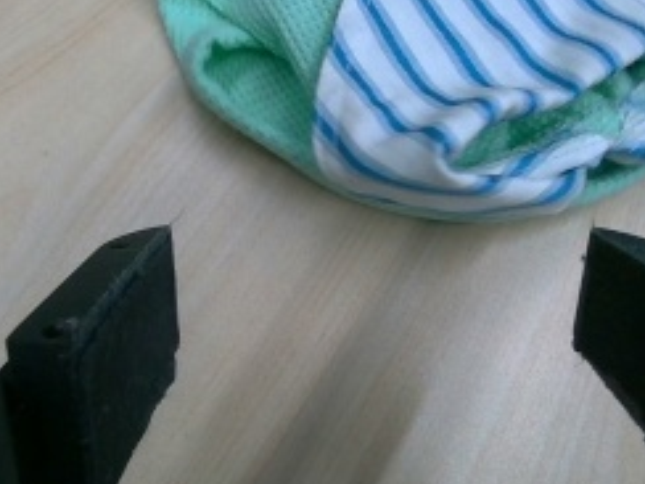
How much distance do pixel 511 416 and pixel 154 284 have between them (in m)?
0.10

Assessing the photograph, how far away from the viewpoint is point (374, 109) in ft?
0.46

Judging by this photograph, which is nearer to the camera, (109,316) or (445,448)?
(109,316)

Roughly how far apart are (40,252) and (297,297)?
0.07 m

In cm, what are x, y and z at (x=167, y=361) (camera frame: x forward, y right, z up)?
(9.5, -2.5, -1.9)

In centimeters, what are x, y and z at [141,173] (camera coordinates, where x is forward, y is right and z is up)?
(15.3, -4.8, 1.8)

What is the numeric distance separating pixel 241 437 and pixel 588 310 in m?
0.08

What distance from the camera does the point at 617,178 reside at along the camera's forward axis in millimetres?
163

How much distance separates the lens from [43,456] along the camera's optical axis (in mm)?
68

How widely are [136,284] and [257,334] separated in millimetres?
65

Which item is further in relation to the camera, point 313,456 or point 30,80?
point 30,80

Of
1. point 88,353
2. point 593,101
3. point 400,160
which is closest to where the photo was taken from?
point 88,353

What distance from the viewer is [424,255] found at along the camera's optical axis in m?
0.15

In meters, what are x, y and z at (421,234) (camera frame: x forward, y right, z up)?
(0.156, 0.027, 0.002)

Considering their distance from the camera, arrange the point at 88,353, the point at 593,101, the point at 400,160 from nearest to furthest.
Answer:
1. the point at 88,353
2. the point at 400,160
3. the point at 593,101

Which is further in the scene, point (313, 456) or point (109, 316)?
point (313, 456)

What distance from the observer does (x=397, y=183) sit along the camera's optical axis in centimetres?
13.8

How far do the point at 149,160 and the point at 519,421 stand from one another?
0.12m

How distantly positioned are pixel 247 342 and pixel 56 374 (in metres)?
0.08

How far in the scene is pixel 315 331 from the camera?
0.14m

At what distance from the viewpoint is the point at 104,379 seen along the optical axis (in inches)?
2.79

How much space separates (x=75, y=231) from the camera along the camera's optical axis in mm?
146

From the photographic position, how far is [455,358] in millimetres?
146
